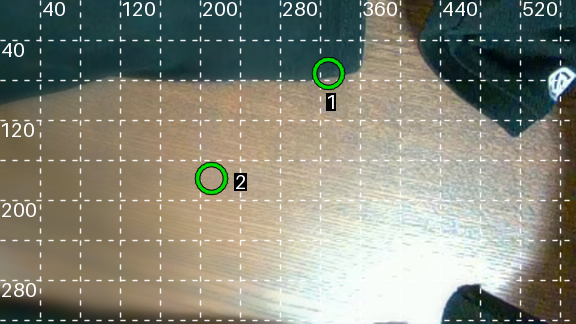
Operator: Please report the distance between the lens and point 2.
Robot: 11.3 inches
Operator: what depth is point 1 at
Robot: 10.6 inches
